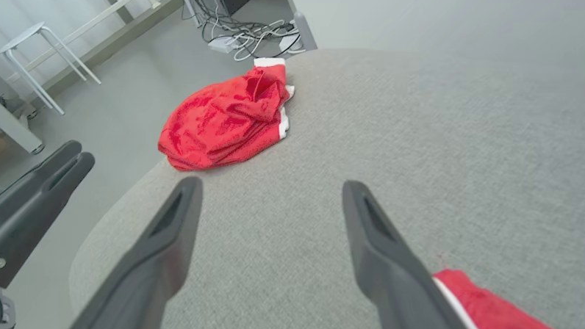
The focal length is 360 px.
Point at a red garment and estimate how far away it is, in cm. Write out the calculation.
Location: (227, 123)
Edge pixels: (167, 155), (291, 87)
Size in pixels = sqrt((291 - 167)^2 + (155 - 87)^2) = 141 px
Physical size: about 17.5 cm
Distance = focal length * physical size / size in pixels = 360 * 17.5 / 141 = 44.7 cm
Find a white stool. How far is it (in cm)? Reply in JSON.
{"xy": [37, 29], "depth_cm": 247.2}
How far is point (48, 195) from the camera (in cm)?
19.2
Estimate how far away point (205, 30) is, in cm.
217.8
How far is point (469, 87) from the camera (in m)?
0.359
